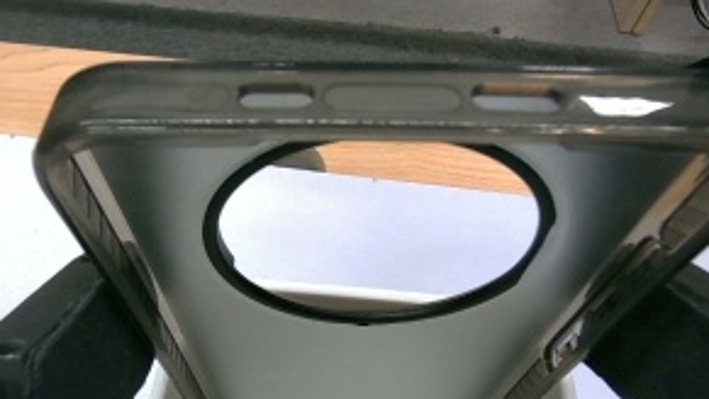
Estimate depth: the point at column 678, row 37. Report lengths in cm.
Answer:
Close to 140.3 cm.
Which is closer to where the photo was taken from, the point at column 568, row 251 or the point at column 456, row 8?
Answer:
The point at column 568, row 251 sits closer.
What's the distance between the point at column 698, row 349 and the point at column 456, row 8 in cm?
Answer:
145.9 cm
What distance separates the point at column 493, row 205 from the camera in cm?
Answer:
Approximately 27.4 cm.
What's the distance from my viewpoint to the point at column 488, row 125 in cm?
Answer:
Depth: 5.1 cm.
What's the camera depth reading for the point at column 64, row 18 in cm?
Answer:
About 132.2 cm.
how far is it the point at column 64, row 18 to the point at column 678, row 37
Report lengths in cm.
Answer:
My estimate is 155.2 cm.
